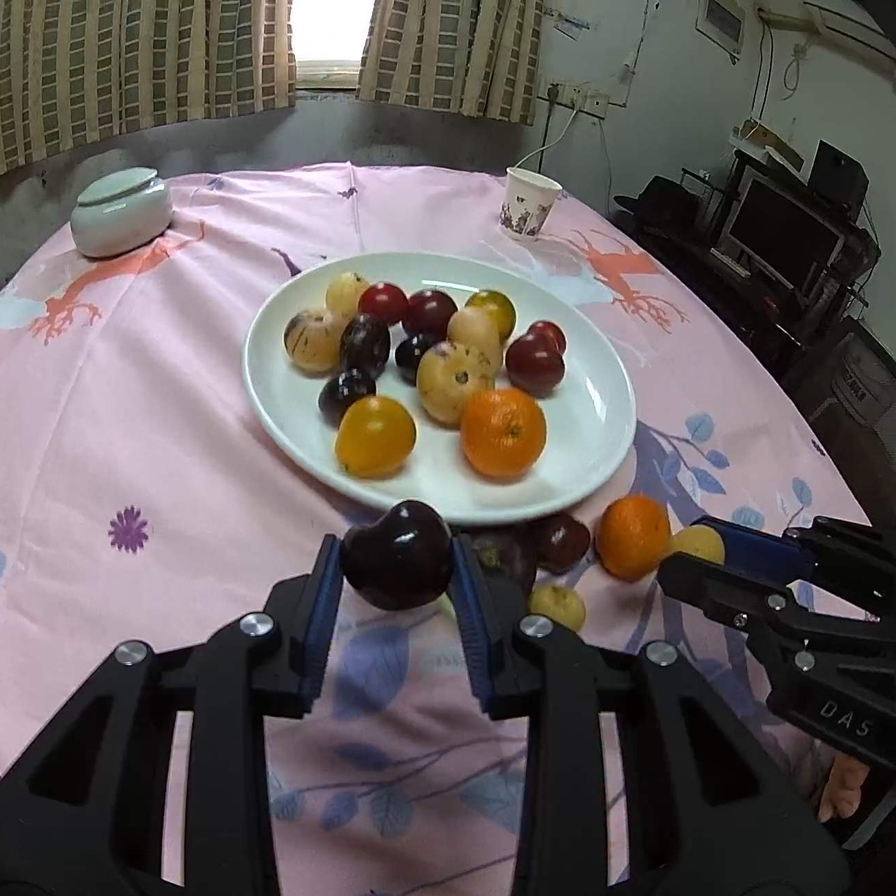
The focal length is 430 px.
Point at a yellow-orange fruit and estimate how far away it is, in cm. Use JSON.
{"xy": [375, 437], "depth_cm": 20.3}
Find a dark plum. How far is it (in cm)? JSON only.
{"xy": [398, 555], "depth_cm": 10.8}
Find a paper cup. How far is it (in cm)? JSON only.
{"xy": [527, 204], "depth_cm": 43.6}
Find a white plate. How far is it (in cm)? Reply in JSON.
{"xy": [602, 421], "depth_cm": 25.5}
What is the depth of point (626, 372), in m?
0.264
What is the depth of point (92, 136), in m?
0.674
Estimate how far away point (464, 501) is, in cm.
21.7
